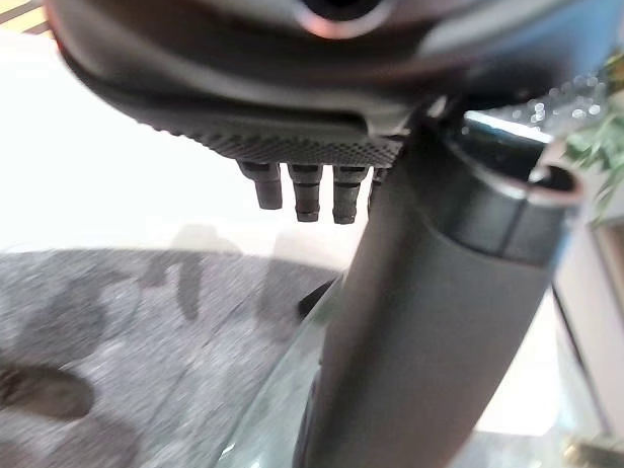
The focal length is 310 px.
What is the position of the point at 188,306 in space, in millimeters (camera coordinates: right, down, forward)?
(-237, 140, 598)

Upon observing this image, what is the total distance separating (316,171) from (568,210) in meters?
0.098

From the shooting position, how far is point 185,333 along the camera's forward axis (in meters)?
0.584

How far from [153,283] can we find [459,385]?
0.608 m

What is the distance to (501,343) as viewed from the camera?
0.194 ft

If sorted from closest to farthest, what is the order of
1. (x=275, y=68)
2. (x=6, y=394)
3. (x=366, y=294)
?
(x=275, y=68)
(x=366, y=294)
(x=6, y=394)

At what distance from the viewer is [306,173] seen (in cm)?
13.6

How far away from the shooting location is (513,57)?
0.156 ft

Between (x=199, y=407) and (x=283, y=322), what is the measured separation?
0.741 ft

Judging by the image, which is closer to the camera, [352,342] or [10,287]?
[352,342]

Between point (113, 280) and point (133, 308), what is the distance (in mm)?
59

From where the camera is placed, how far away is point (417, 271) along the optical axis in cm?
6.2

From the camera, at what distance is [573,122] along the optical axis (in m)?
0.055

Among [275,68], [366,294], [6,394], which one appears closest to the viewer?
[275,68]

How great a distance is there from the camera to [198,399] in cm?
56.7

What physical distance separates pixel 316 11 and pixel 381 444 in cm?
8.6

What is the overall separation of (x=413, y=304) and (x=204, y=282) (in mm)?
615

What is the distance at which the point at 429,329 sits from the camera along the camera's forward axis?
0.063m

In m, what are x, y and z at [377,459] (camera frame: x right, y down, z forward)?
(0.015, 0.053, 0.071)

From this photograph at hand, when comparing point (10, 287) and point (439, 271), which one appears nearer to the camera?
point (439, 271)

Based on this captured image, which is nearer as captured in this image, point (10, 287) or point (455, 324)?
point (455, 324)

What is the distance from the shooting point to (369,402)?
0.230 ft

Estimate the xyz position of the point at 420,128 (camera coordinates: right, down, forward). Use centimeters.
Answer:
(2.2, -2.1, 6.1)
